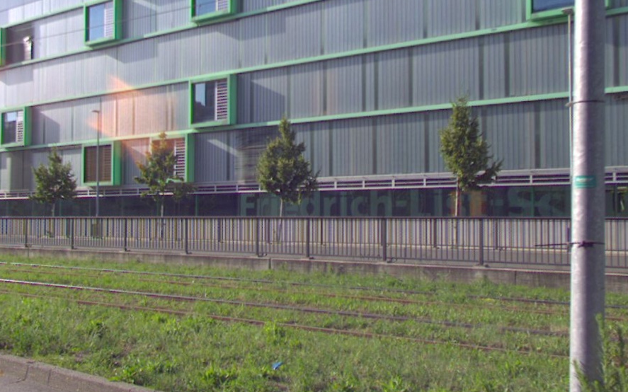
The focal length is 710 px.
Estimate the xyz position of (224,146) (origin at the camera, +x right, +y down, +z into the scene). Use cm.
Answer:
(-604, -319, 4686)

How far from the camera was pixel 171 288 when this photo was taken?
12.7 m

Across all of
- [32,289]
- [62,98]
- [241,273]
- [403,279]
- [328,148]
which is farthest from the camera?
[62,98]

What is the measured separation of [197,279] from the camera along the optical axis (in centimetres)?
1384

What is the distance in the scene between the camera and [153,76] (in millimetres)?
50741

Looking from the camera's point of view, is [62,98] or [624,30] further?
[62,98]

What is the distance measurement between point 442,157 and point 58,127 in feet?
109

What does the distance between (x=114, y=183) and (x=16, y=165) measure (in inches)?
502

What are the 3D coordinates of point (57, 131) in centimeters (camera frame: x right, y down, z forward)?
(-2113, -515, 5639)

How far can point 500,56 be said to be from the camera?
1474 inches

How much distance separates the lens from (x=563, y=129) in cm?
3566

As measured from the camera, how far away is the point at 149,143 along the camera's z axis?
5066cm

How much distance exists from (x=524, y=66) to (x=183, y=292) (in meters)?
29.0

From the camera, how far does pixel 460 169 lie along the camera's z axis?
103ft

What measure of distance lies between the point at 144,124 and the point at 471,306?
43395mm

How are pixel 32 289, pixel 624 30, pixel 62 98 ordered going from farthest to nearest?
pixel 62 98, pixel 624 30, pixel 32 289

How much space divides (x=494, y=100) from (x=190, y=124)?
20.5 m

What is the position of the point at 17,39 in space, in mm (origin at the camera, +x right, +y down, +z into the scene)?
(-26136, -13385, 59877)

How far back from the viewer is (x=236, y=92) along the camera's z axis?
4649 centimetres

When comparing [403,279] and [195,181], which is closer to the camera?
[403,279]

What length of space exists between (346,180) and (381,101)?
486 centimetres

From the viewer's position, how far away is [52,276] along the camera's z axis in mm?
14505

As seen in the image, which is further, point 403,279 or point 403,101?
point 403,101
